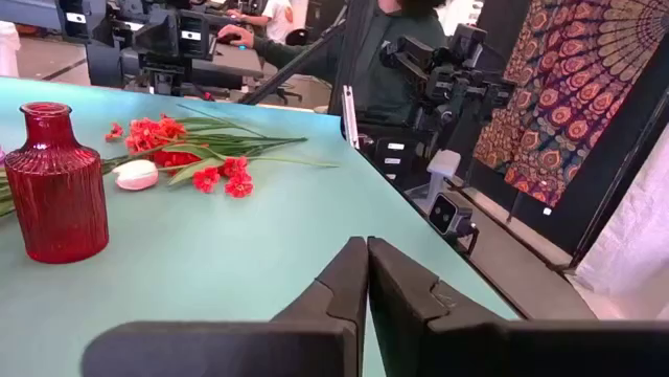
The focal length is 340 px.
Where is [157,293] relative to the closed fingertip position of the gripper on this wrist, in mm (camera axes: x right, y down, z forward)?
(-157, 64, 164)

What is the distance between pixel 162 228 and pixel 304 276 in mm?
157

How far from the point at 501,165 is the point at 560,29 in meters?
0.943

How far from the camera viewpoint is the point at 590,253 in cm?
194.7

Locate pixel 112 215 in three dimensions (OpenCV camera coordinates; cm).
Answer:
(-23.6, 2.5, 35.2)

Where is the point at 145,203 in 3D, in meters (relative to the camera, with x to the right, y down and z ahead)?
(-0.218, 0.014, 0.383)

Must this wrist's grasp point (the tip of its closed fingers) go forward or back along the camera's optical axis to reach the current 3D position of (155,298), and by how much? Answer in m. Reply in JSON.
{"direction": "forward", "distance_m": 0.159}

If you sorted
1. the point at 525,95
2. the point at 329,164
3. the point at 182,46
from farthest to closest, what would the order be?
the point at 525,95 > the point at 329,164 > the point at 182,46

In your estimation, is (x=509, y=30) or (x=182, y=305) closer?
(x=182, y=305)

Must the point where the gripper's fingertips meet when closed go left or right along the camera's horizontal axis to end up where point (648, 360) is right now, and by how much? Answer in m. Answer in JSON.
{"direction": "right", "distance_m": 0.023}

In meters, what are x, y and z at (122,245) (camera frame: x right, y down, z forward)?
(-0.201, 0.050, 0.315)

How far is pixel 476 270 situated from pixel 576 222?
2.132m

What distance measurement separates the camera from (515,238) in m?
2.413

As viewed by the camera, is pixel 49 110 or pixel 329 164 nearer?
pixel 49 110

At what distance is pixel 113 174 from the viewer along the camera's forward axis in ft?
1.389

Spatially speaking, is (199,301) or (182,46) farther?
(182,46)

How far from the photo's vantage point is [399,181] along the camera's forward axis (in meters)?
0.930

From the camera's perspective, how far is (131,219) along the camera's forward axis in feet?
1.155

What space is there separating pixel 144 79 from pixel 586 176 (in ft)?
7.523

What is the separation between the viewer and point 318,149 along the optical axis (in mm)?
648

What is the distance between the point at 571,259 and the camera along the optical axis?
210.0 centimetres

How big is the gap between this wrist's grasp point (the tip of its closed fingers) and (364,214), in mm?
352

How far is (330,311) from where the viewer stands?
6.1 centimetres

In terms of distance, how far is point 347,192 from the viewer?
51.0 cm

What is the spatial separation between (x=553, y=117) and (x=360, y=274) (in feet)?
8.305

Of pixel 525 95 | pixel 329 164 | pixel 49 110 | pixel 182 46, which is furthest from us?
pixel 525 95

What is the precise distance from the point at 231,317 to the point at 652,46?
232.4 centimetres
